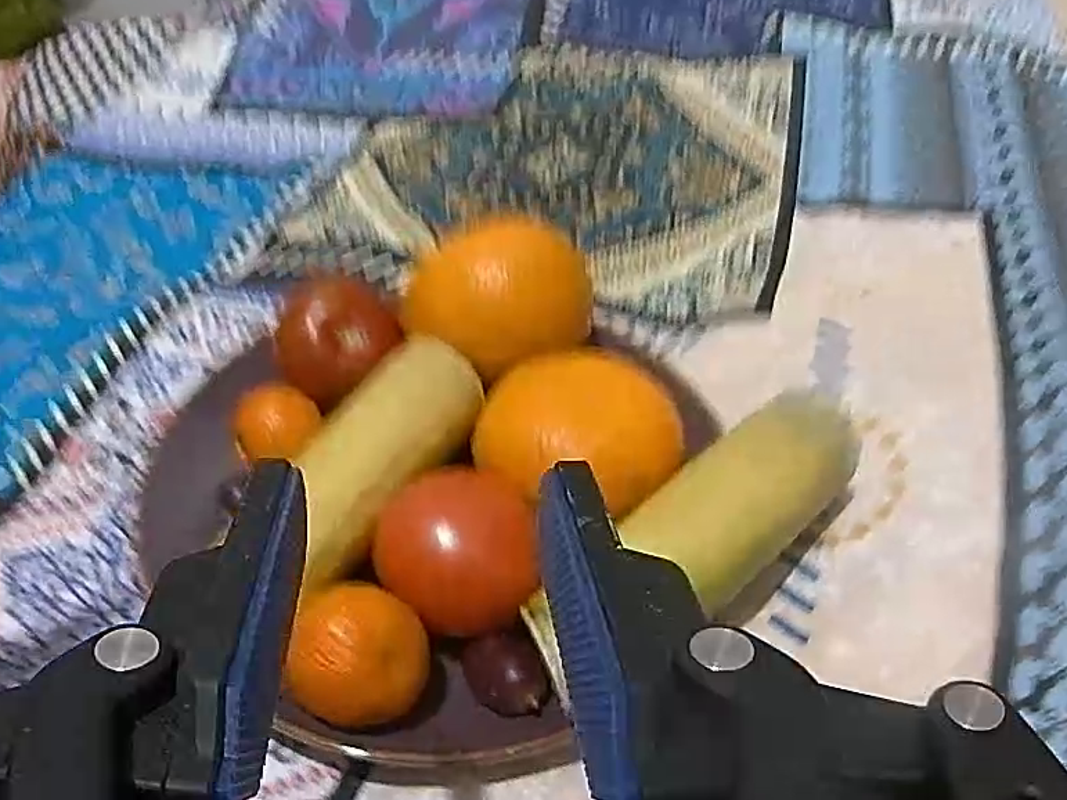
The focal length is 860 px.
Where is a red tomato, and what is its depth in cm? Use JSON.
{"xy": [336, 337], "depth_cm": 28.8}
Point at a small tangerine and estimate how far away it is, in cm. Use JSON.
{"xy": [277, 420], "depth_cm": 27.0}
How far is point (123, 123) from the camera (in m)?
0.56
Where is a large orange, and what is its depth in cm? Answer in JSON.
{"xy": [498, 296], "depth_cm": 27.6}
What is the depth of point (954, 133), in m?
0.35
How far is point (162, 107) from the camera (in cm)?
55.5
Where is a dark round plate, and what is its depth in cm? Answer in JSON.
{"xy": [191, 472], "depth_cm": 28.0}
